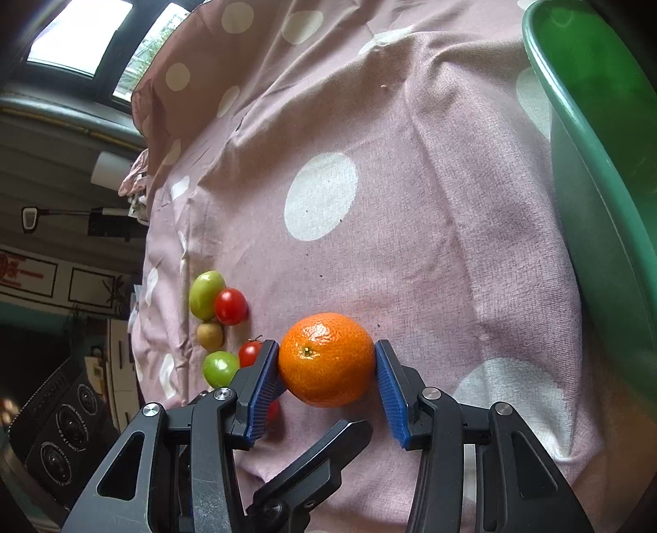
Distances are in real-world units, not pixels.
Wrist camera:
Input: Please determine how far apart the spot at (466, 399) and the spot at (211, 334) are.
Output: approx. 20.3 centimetres
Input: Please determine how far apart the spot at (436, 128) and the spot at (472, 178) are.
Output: approx. 3.7 centimetres
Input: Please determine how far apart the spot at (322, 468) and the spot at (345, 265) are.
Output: approx. 11.2 centimetres
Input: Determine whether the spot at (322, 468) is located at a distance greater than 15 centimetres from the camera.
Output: no
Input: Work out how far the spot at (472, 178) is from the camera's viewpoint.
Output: approx. 9.1 centimetres
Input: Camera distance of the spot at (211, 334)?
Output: approx. 20.8 centimetres
